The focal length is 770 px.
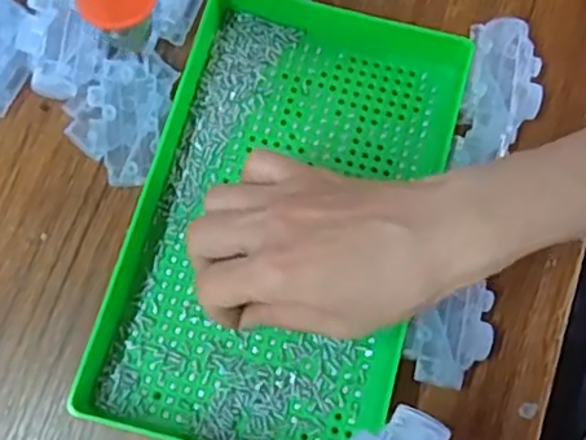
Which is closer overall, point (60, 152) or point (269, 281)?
point (269, 281)

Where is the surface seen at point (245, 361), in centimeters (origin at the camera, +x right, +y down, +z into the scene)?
(-2.4, 7.3, 39.4)

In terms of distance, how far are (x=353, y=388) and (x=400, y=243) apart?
10.2 centimetres

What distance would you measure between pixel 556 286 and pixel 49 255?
10.85 inches

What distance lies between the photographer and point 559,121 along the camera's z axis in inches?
17.28

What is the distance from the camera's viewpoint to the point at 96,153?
0.428 m

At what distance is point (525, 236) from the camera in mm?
318

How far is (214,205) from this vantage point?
36.8cm

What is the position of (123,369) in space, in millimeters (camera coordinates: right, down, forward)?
(-86, 76, 392)

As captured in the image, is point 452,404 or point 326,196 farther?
point 452,404

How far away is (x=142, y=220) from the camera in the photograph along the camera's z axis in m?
0.411

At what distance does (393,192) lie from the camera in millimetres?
336

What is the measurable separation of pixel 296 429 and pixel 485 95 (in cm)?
20.6

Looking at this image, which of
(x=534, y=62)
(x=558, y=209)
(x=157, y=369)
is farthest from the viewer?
(x=534, y=62)

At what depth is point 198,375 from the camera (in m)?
0.393

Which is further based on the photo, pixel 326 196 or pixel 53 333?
pixel 53 333

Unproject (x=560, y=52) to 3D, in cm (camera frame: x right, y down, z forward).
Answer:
(15.8, -9.9, 45.4)

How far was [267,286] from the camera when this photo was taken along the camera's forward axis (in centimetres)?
33.4

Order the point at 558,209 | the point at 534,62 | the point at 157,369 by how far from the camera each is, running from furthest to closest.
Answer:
the point at 534,62, the point at 157,369, the point at 558,209

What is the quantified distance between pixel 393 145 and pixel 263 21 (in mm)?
105

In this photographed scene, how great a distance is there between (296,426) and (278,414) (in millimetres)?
11

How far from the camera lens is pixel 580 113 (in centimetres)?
44.0

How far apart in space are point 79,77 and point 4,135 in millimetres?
58
